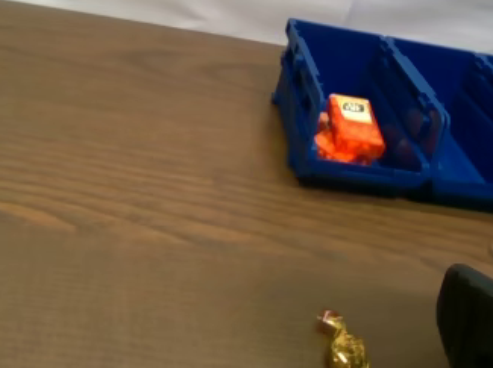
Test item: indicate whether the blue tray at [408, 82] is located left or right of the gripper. Right
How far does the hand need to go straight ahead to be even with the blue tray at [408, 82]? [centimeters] 31.9 cm
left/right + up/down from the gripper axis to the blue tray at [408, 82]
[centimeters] 16.2 cm right / 8.7 cm down
